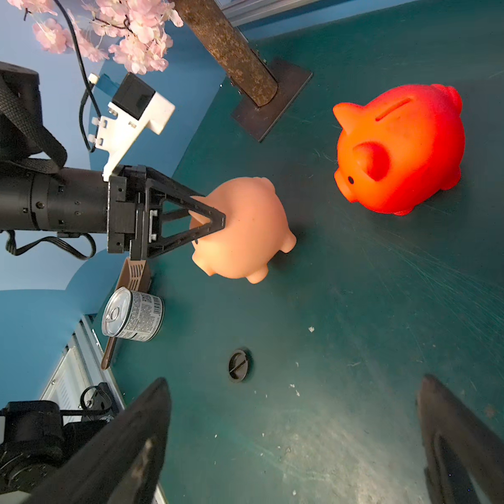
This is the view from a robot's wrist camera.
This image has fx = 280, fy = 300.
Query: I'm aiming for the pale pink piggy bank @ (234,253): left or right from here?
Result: Left
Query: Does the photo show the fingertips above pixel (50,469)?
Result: Yes
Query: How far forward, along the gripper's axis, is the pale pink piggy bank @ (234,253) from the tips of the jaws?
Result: ~213 mm
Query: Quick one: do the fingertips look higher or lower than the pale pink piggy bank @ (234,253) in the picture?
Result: Lower
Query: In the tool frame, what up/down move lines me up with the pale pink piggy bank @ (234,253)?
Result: Down 64 mm
